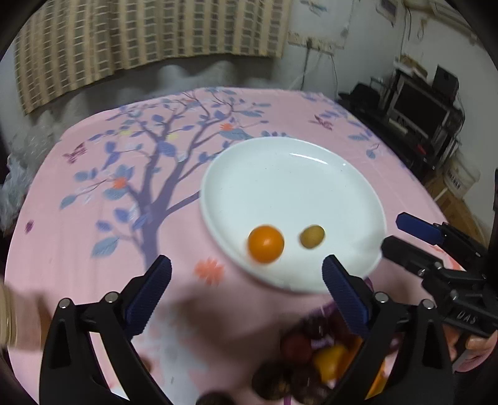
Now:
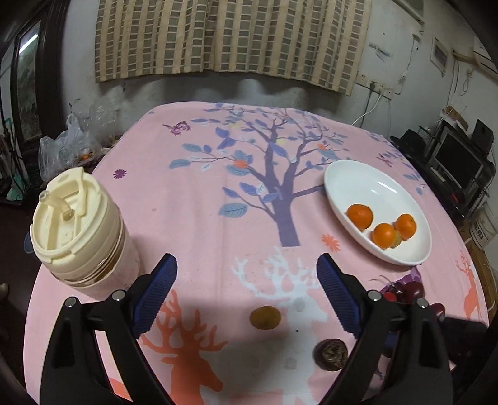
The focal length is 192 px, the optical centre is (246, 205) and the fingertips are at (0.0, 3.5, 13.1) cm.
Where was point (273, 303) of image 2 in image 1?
[143, 351]
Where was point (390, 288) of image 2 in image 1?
[305, 326]
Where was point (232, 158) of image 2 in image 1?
[112, 178]
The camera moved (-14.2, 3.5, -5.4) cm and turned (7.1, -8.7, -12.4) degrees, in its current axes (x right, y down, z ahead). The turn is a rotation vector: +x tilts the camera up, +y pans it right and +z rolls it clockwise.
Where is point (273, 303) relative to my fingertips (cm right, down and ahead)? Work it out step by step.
Match in image 1: (143, 351)
Lens distortion: too large to triangulate
Estimated depth: about 17.9 cm
Right of the camera: about 2.8 cm
Down from the camera: about 10.2 cm
Offset = (right, down, depth) - fingertips = (2.8, 10.2, 17.9) - (0.0, 3.5, 13.1) = (2.8, 6.7, 4.8) cm
Between the fingers? no
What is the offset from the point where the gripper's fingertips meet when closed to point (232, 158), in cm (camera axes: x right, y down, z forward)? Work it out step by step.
Match in image 1: (112, 178)
Lens distortion: too large to triangulate
Estimated depth: about 34.8 cm
Right of the camera: about -2.6 cm
Down from the camera: about -8.7 cm
Offset = (right, down, depth) - fingertips = (-2.6, -8.7, 34.8) - (0.0, 3.5, 13.1) = (-2.6, -12.2, 21.7) cm
Between the fingers? no
